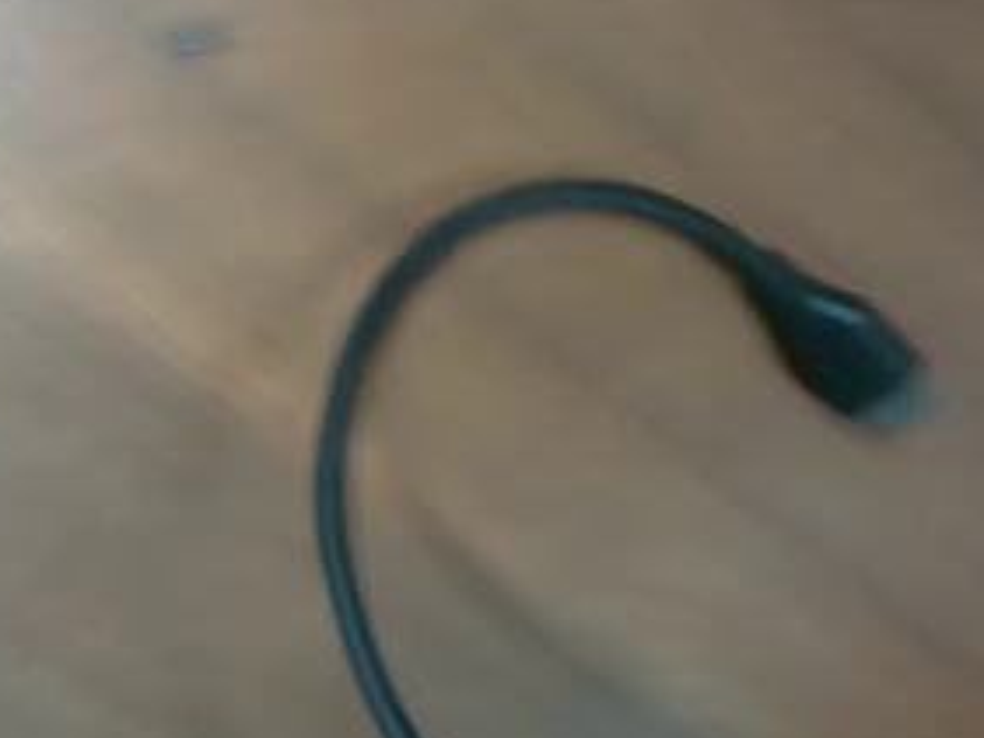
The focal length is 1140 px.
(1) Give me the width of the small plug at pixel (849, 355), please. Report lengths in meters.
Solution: roughly 0.024 m
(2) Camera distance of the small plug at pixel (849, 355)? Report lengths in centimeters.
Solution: It's roughly 26.4 cm from the lens.
